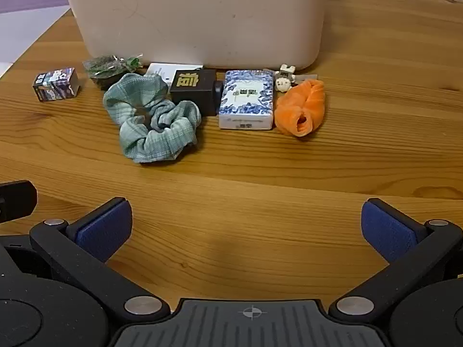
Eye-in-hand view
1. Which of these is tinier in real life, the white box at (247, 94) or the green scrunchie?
white box
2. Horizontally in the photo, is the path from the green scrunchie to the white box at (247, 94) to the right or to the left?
right
